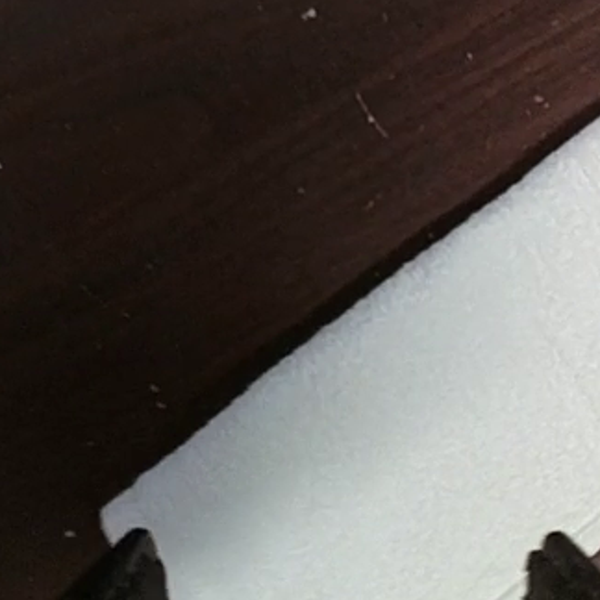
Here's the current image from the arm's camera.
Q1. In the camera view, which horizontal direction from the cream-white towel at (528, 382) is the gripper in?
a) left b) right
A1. a

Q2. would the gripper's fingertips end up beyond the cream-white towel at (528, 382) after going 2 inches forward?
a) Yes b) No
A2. b

